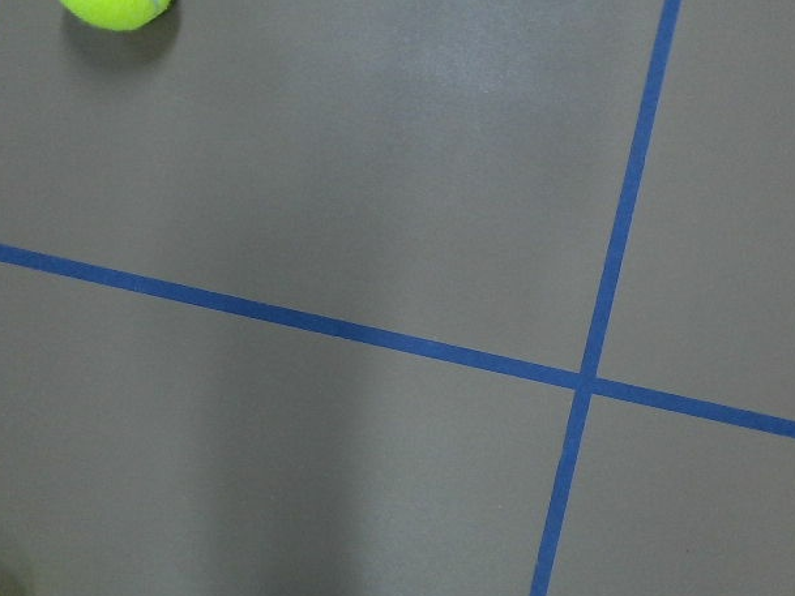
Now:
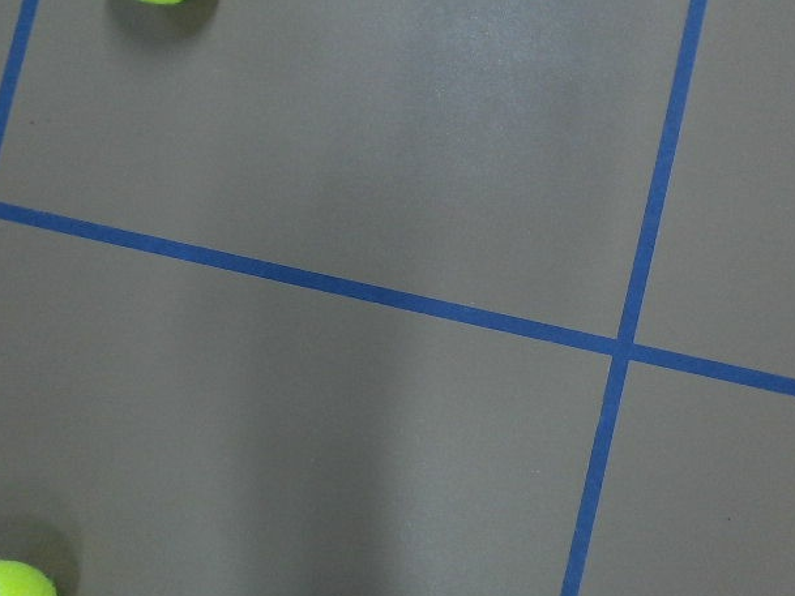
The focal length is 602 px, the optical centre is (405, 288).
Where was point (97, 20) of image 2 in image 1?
[50, 42]
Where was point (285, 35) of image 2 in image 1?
[246, 62]
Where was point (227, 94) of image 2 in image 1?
[187, 121]
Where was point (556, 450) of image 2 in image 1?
[519, 484]
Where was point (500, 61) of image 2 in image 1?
[466, 92]
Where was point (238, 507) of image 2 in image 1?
[197, 544]
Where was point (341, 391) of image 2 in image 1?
[303, 426]
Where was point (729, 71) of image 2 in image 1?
[693, 105]
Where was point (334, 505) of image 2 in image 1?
[295, 541]
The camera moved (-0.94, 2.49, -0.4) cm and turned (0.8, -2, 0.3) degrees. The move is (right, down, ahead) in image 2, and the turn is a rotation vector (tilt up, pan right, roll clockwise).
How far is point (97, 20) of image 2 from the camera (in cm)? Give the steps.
In image 1: (50, 42)
Lens distortion: small
With the camera's turn undone = (50, 42) rotated by (-0.8, 2, -0.3) degrees = (78, 58)
Parallax in y = 58 - 20 = 38 px
Pixels from centre = 58 - 288 = -230 px
Depth = (focal length * move down - pixels from centre * move ahead) / parallax = (602 * 2.49 - (-230) * (-0.4)) / 38 = (1498.98 - 92) / 38 = 1406.98 / 38 = 37.0 cm
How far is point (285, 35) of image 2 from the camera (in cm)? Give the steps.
In image 1: (246, 62)
Lens distortion: small
With the camera's turn undone = (246, 62) rotated by (-0.8, 2, -0.3) degrees = (268, 74)
Parallax in y = 74 - 35 = 39 px
Pixels from centre = 74 - 288 = -214 px
Depth = (focal length * move down - pixels from centre * move ahead) / parallax = (602 * 2.49 - (-214) * (-0.4)) / 39 = (1498.98 - 85.6) / 39 = 1413.38 / 39 = 36.2 cm
